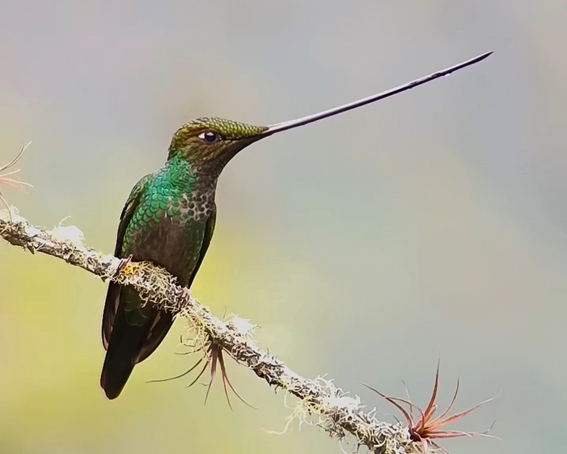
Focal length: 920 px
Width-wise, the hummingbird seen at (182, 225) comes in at 4 centimeters.
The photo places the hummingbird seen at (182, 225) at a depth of 35 centimeters.
